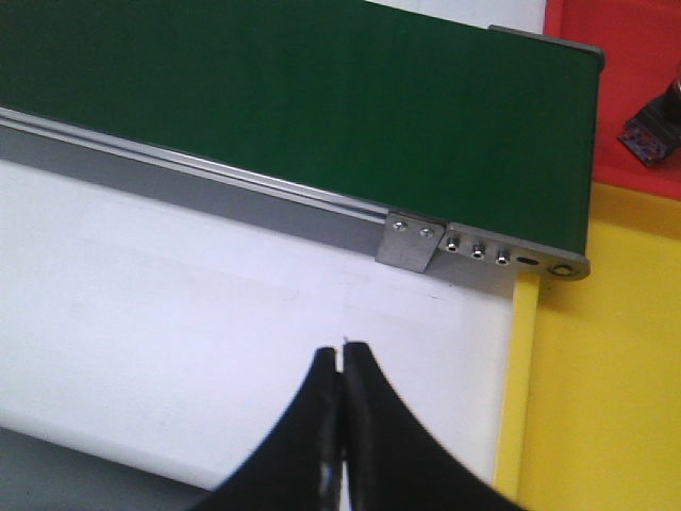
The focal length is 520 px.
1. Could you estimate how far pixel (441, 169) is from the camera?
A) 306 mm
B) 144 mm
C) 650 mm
A
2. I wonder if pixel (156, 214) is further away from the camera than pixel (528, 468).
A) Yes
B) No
A
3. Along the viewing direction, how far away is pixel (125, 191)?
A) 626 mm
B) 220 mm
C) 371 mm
C
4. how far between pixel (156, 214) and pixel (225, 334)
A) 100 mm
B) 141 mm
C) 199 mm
A
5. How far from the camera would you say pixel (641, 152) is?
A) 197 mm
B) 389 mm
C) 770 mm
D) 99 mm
B
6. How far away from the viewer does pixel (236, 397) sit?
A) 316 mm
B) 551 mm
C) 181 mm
A
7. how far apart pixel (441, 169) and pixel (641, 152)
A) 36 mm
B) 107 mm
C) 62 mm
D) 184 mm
D
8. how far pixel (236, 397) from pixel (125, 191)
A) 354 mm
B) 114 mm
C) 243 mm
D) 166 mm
D
